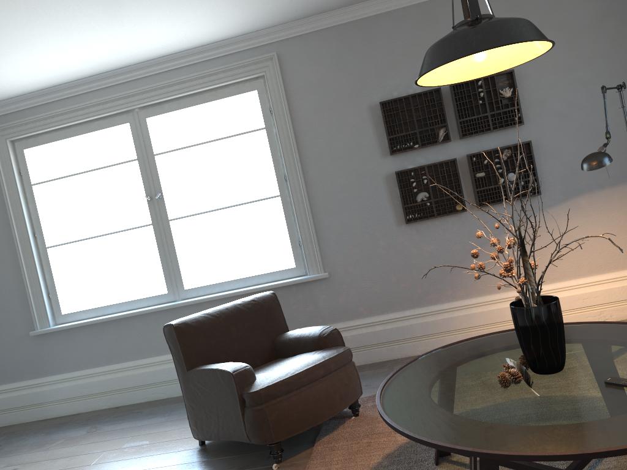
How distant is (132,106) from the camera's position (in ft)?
14.7

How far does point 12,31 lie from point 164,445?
2756 mm

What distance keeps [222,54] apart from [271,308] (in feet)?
6.88

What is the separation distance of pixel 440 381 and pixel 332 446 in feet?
3.24

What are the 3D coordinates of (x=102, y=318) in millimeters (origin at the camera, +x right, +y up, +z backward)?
(-1780, -735, -4581)

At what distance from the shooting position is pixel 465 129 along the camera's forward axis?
13.5 feet

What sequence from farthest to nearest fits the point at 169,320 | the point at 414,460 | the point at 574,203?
the point at 169,320
the point at 574,203
the point at 414,460

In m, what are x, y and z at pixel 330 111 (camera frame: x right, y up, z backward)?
(0.13, 0.95, -4.27)

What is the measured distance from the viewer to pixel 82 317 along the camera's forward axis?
186 inches

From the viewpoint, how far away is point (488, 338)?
2.64 m

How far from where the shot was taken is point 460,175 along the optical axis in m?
4.16

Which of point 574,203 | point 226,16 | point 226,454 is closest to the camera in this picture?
point 226,454

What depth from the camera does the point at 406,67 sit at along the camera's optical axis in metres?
4.17

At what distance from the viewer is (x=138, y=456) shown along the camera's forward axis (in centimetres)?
341

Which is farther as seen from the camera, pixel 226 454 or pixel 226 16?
pixel 226 16

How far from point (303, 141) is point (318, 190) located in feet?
1.35

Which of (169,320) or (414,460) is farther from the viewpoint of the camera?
(169,320)

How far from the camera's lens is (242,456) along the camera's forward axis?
3071mm

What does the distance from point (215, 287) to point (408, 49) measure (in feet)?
8.03

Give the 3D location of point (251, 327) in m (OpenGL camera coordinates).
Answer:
(-0.40, -0.63, -3.55)

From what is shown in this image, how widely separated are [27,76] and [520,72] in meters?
3.72

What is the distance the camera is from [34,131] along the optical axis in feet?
15.1
